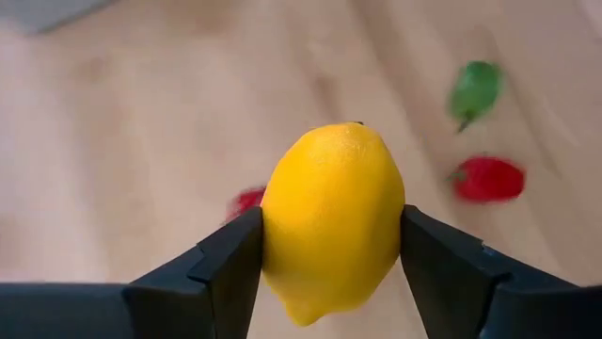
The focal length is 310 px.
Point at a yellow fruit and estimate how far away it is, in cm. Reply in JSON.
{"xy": [333, 201], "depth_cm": 8.7}
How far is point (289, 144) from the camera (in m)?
0.211
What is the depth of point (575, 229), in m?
0.184
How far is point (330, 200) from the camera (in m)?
0.087
